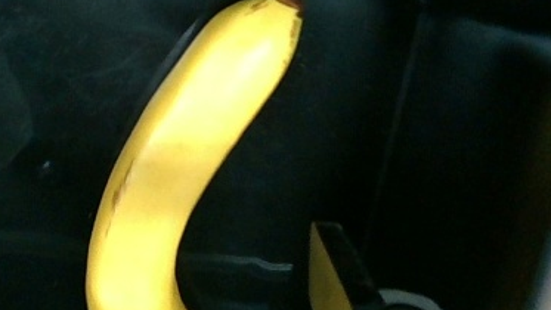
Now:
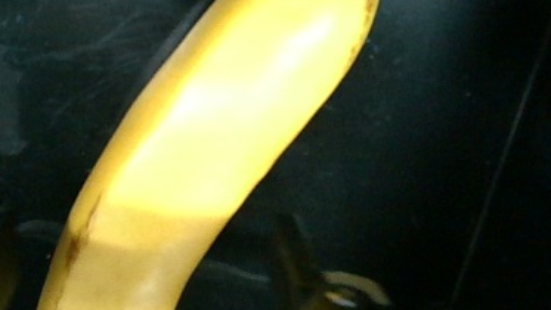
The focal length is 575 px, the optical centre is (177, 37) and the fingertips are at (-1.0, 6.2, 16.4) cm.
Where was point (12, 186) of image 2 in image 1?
[64, 166]
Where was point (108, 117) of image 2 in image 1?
[127, 115]
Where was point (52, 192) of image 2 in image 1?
[92, 169]
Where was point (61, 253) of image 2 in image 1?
[107, 202]
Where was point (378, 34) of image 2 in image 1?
[305, 50]
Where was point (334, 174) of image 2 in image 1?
[283, 146]
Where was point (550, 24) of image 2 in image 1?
[414, 38]
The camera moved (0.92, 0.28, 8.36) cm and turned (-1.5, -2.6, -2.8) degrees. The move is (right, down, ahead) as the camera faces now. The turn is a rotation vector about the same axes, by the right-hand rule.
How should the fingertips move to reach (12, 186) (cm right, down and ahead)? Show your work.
In image 1: (64, 166)
Lens distortion: small
Without the rotation = (64, 166) rotated by (1.5, 2.6, 2.8) degrees = (86, 144)
Disparity in x = 86 - 12 = 74 px
Pixels from centre = 86 - 177 = -91 px
Depth = (focal length * move right - pixels from centre * move ahead) / disparity = (575 * 0.92 - (-91) * 8.36) / 74 = (529 - (-760.76)) / 74 = 1289.76 / 74 = 17.4 cm
Right of the camera = (x - centre x) * depth / focal length = (12 - 177) * 17.4 / 575 = -5.0 cm
Down from the camera = (y - centre y) * depth / focal length = (186 - 37) * 17.4 / 575 = 4.5 cm
From the fingertips = (right, down, depth) - fingertips = (-5.0, 4.5, 17.4) - (-1.0, 6.2, 16.4) = (-4.0, -1.7, 1.0) cm
Between the fingers? maybe
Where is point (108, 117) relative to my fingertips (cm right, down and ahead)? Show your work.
In image 1: (127, 115)
Lens distortion: small
Without the rotation = (127, 115) rotated by (1.5, 2.6, 2.8) degrees = (150, 98)
Disparity in x = 150 - 108 = 42 px
Pixels from centre = 150 - 177 = -27 px
Depth = (focal length * move right - pixels from centre * move ahead) / disparity = (575 * 0.92 - (-27) * 8.36) / 42 = (529 - (-225.72)) / 42 = 754.72 / 42 = 18.0 cm
Right of the camera = (x - centre x) * depth / focal length = (108 - 177) * 18.0 / 575 = -2.2 cm
Down from the camera = (y - centre y) * depth / focal length = (117 - 37) * 18.0 / 575 = 2.5 cm
From the fingertips = (right, down, depth) - fingertips = (-2.2, 2.5, 18.0) - (-1.0, 6.2, 16.4) = (-1.2, -3.7, 1.6) cm
Between the fingers? no
